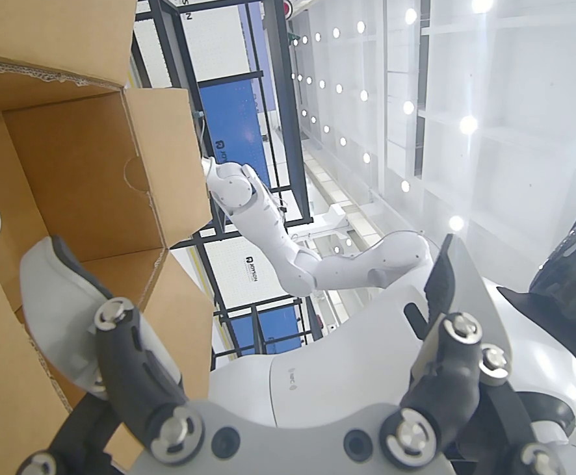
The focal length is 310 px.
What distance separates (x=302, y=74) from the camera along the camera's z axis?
8.41 m

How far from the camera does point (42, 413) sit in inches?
6.04

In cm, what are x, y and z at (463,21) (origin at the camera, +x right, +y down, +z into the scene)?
(281.5, -345.7, 462.2)

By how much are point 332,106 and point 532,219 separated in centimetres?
563.3

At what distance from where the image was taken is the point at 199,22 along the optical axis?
8.183 feet

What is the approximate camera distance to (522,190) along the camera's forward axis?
444.7cm

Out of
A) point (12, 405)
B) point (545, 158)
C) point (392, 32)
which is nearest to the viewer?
point (12, 405)

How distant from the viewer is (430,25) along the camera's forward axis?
5263 mm

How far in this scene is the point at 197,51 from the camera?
2597 mm

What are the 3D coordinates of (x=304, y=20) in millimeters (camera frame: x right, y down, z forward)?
(436, -5734, 7845)

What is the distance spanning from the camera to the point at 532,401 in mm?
372

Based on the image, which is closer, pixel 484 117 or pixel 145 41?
pixel 145 41

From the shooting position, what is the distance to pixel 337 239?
782.3cm

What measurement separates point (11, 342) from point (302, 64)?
9.52m

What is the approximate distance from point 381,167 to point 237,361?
7362 mm

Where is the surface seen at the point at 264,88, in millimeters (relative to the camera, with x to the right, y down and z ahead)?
(-213, -1374, 2793)

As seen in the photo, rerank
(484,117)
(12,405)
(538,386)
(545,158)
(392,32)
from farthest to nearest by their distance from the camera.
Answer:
(392,32), (484,117), (545,158), (538,386), (12,405)

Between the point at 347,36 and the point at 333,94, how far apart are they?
4.673ft

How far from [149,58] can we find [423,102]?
526.6 centimetres

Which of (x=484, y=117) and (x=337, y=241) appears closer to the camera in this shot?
(x=484, y=117)

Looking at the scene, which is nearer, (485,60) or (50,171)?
(50,171)

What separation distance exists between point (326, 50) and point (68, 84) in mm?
9041

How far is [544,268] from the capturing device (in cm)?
51.8
